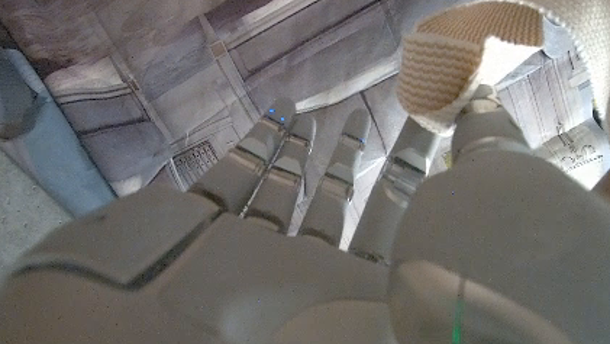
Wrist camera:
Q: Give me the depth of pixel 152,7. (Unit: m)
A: 0.584 m
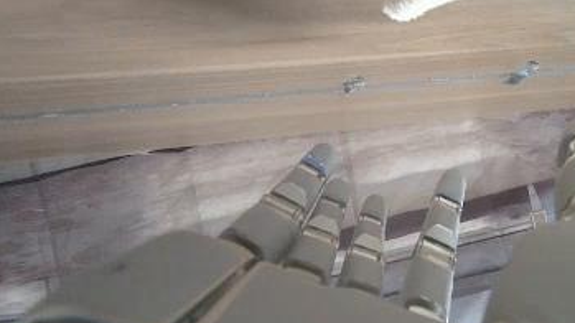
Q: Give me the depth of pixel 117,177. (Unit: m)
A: 0.653 m
